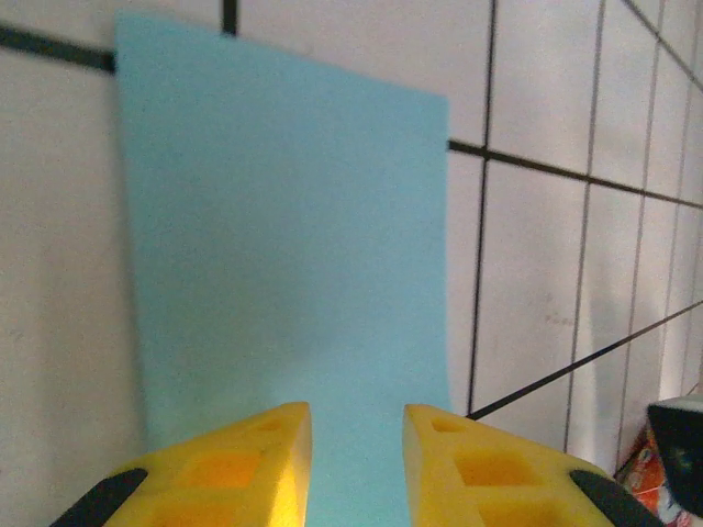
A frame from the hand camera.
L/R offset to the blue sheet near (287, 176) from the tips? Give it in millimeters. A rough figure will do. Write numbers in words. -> left sixteen millimetres
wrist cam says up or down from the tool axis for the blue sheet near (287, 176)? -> up
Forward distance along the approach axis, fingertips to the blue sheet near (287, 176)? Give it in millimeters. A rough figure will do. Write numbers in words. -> thirty-two millimetres
